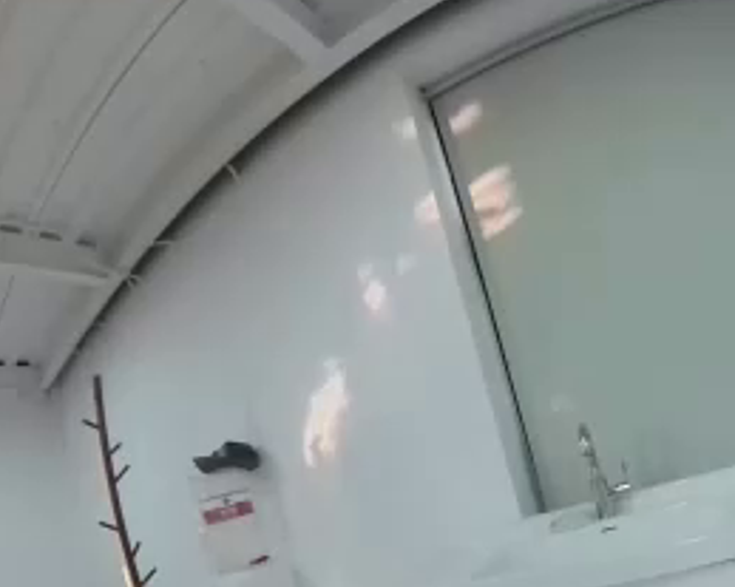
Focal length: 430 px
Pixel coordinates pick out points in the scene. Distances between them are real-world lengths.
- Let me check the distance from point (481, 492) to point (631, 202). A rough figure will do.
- around 3 ft
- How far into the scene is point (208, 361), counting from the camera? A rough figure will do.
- around 7 ft
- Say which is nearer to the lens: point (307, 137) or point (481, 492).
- point (481, 492)
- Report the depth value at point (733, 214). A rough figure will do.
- around 3 ft
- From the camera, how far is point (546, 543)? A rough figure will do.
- around 3 ft
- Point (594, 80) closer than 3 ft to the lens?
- nope
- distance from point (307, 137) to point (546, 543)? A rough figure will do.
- around 6 ft
